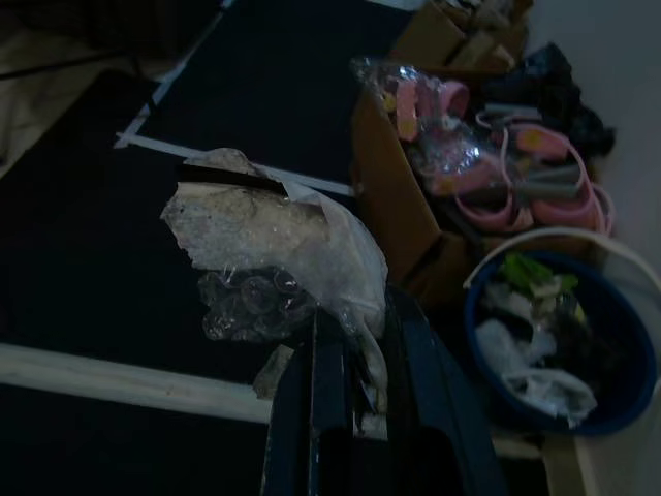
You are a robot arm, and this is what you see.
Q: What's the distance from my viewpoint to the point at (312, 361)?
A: about 7.9 cm
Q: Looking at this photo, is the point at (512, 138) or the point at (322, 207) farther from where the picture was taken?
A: the point at (512, 138)
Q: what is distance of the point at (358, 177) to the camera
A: about 114.4 cm
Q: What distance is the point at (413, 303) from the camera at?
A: about 9.2 cm
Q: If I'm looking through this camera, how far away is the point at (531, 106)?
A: about 92.3 cm
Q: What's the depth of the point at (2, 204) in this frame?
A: about 97.4 cm
